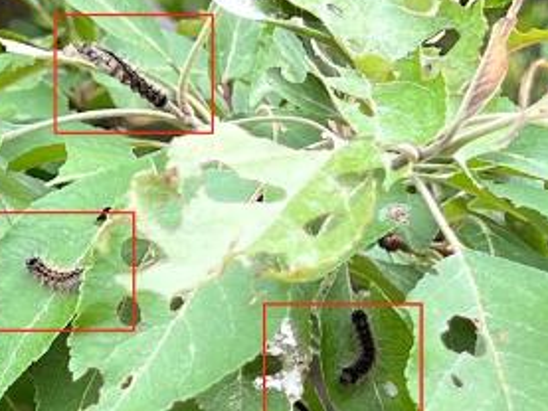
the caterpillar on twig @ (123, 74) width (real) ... 0.6 cm.
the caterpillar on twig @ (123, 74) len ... 3.1 cm.
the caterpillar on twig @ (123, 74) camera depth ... 60.4 cm.
